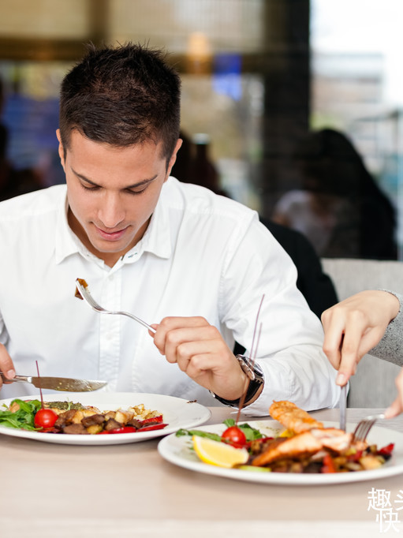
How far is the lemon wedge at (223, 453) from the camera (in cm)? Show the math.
Edge pixels: (192, 444), (248, 459)
Actual span ≈ 7.7 cm
Span in the image = √((248 − 192)² + (459 − 444)²) = 58 px
Focal length ≈ 790 px
Distance = focal length × actual span ÷ span in the image = 790 × 7.7 ÷ 58 = 104.9 cm
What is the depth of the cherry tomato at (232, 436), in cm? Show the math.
Edge pixels: (221, 436), (246, 436)
Actual span ≈ 3.7 cm
Span in the image = 246 − 221 = 25 px
Distance = focal length × actual span ÷ span in the image = 790 × 3.7 ÷ 25 = 116.9 cm
